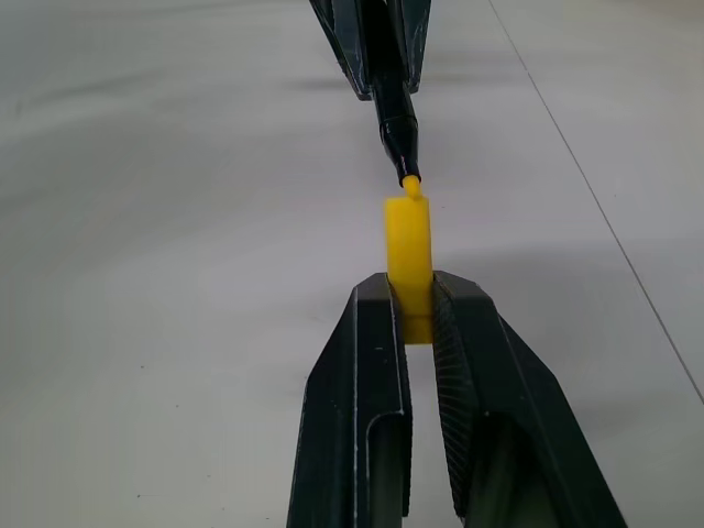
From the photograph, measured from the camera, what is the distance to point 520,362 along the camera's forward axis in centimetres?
6.6

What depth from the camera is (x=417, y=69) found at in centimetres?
12.8

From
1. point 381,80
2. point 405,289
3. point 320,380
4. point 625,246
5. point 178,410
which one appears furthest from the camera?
point 625,246

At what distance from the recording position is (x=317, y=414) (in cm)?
6.2

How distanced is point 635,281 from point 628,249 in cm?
2.3

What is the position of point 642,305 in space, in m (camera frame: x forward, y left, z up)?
(0.246, -0.170, -0.024)

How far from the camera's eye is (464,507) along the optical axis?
2.70 inches

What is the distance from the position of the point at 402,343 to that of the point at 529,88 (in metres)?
0.332

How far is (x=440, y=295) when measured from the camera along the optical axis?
8.4cm

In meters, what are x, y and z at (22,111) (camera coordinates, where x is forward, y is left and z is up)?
(0.261, 0.197, 0.093)

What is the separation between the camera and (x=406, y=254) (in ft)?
0.302

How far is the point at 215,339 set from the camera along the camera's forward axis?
7.89 inches

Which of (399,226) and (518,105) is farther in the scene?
(518,105)

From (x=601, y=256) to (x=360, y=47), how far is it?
0.689 ft

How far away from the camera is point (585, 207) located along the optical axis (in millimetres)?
279

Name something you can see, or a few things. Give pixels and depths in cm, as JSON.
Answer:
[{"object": "cap", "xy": [407, 244], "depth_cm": 9.2}]
